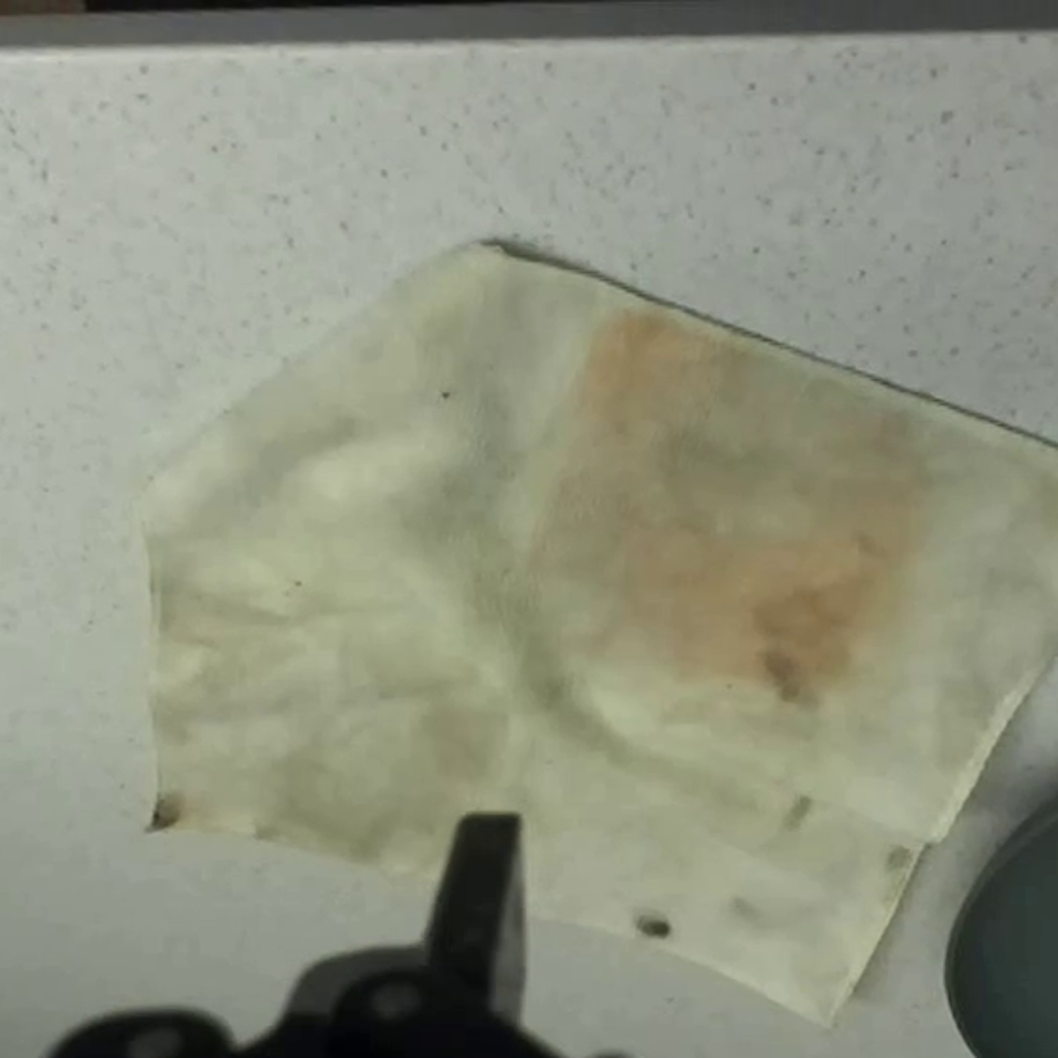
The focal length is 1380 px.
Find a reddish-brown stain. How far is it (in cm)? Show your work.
Position in the image: (738, 487)
Opposite edges: (572, 461), (903, 571)
Size in pixels = √((903 − 572)² + (571 − 461)²) = 349 px
Physical size ≈ 10.4 cm
Depth = focal length × physical size / size in pixels = 1380 × 10.4 / 349 = 41.1 cm
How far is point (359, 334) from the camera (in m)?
0.391
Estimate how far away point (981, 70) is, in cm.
31.2
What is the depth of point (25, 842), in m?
0.597
